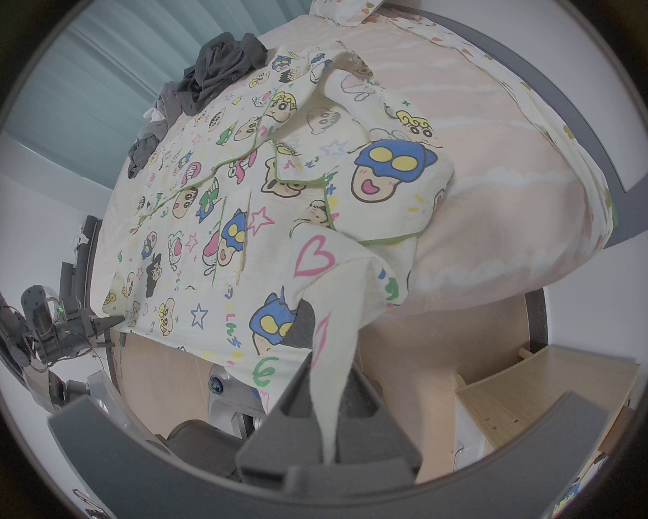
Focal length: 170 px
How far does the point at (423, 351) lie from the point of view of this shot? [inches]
Maybe 17.3 in.
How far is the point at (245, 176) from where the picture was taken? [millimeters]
Close to 156 mm.
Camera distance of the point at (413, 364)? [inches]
The depth is 17.3 in.
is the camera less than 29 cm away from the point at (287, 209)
yes
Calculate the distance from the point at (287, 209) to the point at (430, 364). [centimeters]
That's roughly 57.4 cm.
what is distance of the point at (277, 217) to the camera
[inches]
Maybe 5.1 in.
